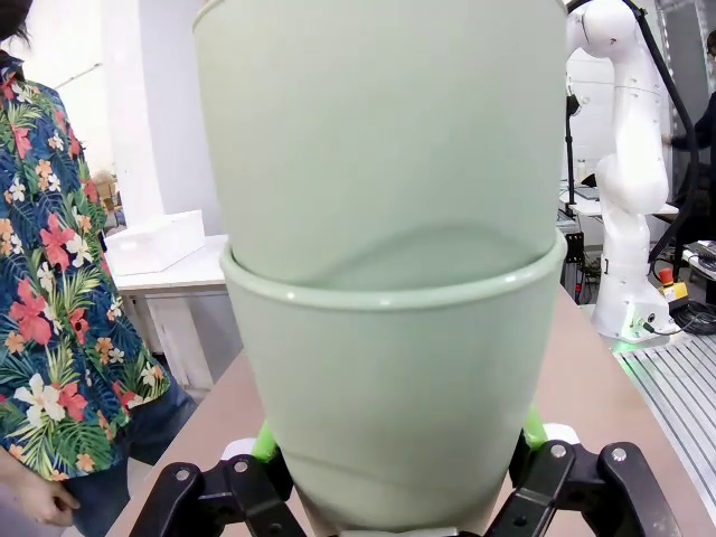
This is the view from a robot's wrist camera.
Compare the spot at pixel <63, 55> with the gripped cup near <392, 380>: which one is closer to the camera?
The gripped cup near <392, 380>
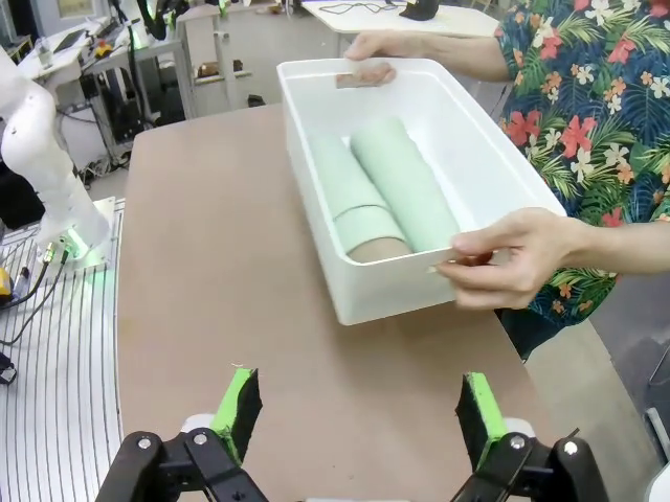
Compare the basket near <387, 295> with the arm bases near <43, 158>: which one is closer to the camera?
The basket
